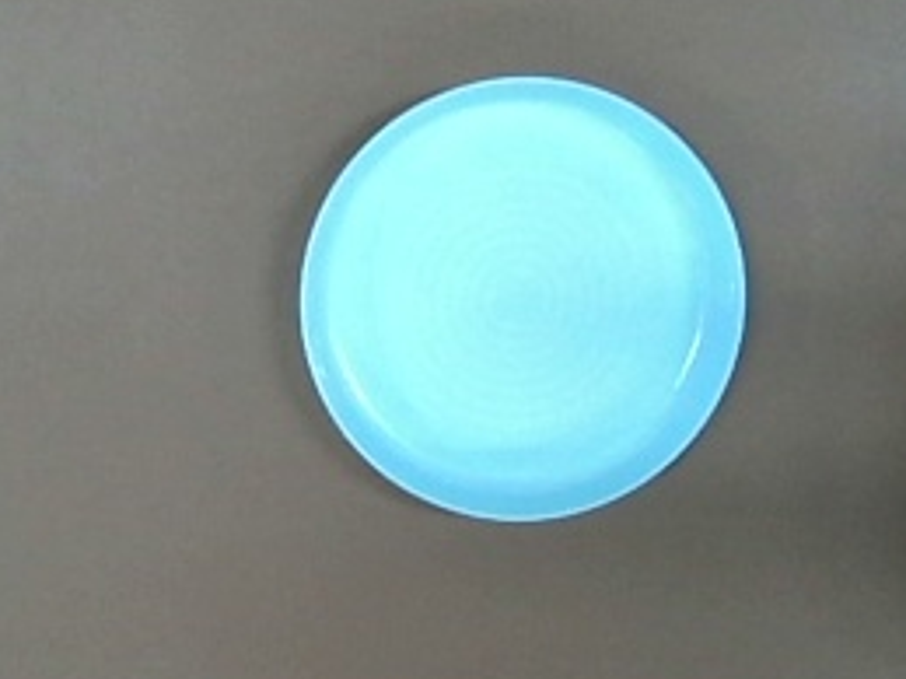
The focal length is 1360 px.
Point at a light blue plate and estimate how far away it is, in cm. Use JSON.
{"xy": [526, 285], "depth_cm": 58.0}
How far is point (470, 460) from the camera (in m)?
0.588
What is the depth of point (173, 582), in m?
0.599
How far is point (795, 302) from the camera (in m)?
0.586
